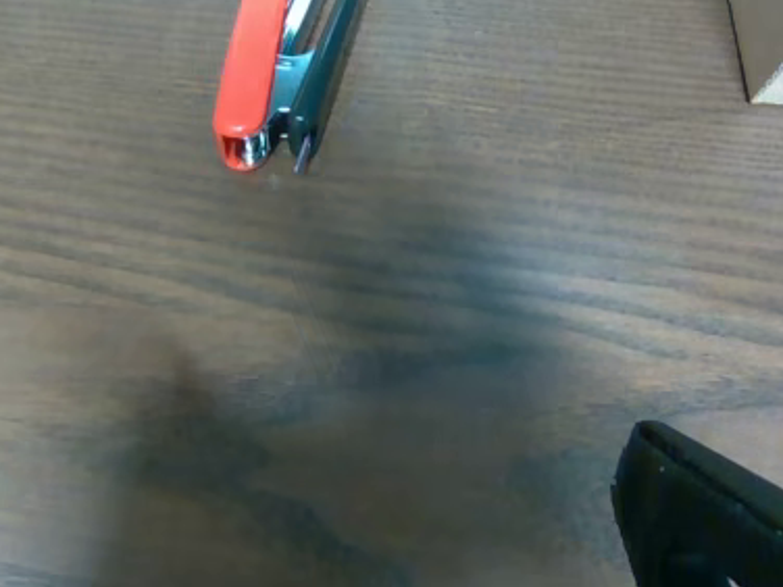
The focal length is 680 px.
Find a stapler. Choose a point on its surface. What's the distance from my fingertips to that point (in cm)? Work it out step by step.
Where the fingertips would meet: at (291, 457), depth: about 9.5 cm
Stapler: at (280, 78), depth: about 20.4 cm
Forward = object depth - fingertip depth = 20.4 - 9.5 = 10.9 cm
Right of the fingertips: about -0.4 cm
Down from the fingertips: about -7.6 cm
Total distance = sqrt(forward^2 + right^2 + down^2) = sqrt(10.9^2 + (-0.4)^2 + (-7.6)^2) = 13.3 cm
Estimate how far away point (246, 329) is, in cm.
18.6
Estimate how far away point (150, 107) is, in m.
0.22
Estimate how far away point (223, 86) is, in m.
0.20
